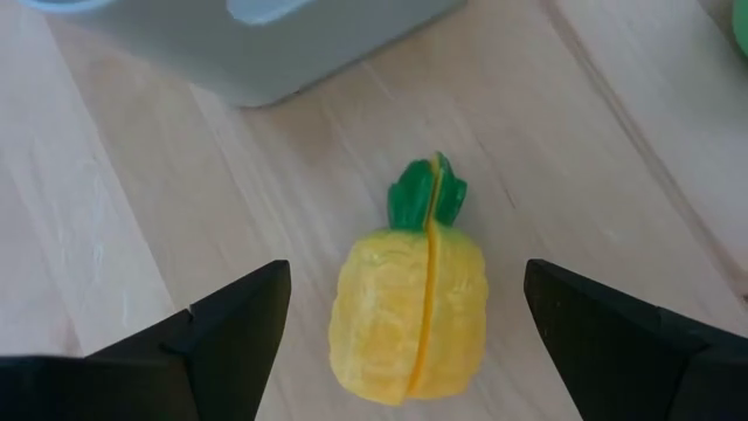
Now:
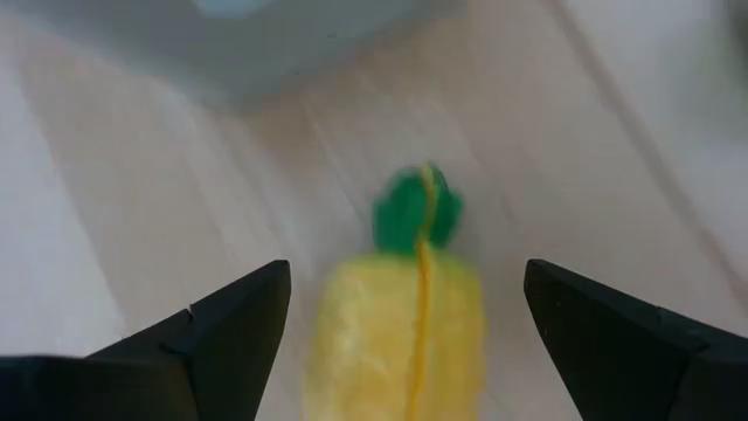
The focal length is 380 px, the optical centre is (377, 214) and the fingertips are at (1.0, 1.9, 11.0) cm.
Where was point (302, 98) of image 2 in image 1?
[321, 96]
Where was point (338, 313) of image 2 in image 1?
[357, 279]
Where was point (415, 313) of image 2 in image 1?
[424, 278]
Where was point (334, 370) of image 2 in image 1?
[356, 325]
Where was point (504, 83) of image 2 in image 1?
[505, 80]
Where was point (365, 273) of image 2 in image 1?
[380, 245]
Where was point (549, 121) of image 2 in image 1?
[547, 114]
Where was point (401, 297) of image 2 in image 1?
[412, 265]
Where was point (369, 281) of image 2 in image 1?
[384, 252]
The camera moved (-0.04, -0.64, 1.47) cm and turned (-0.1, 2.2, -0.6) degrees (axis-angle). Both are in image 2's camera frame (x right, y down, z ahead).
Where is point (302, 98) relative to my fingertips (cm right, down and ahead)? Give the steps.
In image 1: (321, 96)
Lens distortion: small
Corrected for the turn = (321, 96) rotated by (0.1, -2.2, 0.6) degrees = (307, 94)
Shift in x = 307 - 302 = 5 px, too small to triangulate
Estimated depth: about 14.3 cm
Right of the camera = (x - centre x) * depth / focal length = (302 - 377) * 14.3 / 380 = -2.8 cm
Down from the camera = (y - centre y) * depth / focal length = (98 - 214) * 14.3 / 380 = -4.4 cm
From the fingertips = (right, down, depth) - fingertips = (-2.8, -4.4, 14.3) - (1.0, 1.9, 11.0) = (-3.8, -6.3, 3.3) cm
Between the fingers? no
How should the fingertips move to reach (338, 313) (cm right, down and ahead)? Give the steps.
In image 1: (357, 279)
Lens distortion: small
Corrected for the turn = (357, 279) rotated by (0.1, -2.2, 0.6) degrees = (342, 278)
Shift in y = 278 - 313 = -35 px
Pixels from centre = 278 - 214 = 64 px
Depth = (focal length * move down - pixels from centre * move ahead) / shift = (380 * (-0.64) - 64 * 1.47) / (-35) = (-243.2 - 94.08) / (-35) = -337.28 / (-35) = 9.6 cm
Right of the camera = (x - centre x) * depth / focal length = (338 - 377) * 9.6 / 380 = -1.0 cm
Down from the camera = (y - centre y) * depth / focal length = (313 - 214) * 9.6 / 380 = 2.5 cm
From the fingertips = (right, down, depth) - fingertips = (-1.0, 2.5, 9.6) - (1.0, 1.9, 11.0) = (-2.0, 0.6, -1.4) cm
Between the fingers? yes
